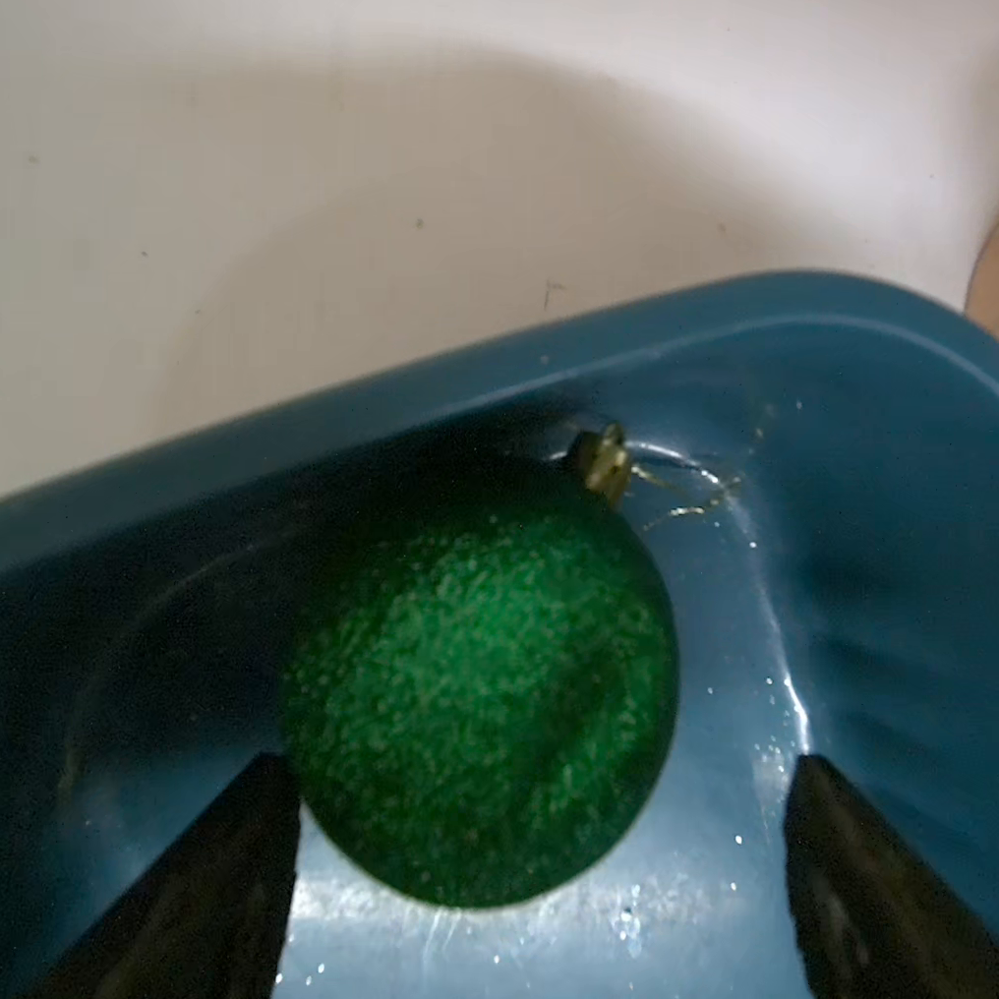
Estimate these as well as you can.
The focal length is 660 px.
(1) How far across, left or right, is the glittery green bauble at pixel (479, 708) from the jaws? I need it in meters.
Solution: left by 0.008 meters
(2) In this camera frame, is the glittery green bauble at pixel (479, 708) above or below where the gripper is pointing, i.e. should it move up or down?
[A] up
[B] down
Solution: [A]
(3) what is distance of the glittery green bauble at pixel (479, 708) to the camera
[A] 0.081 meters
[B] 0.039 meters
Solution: [A]
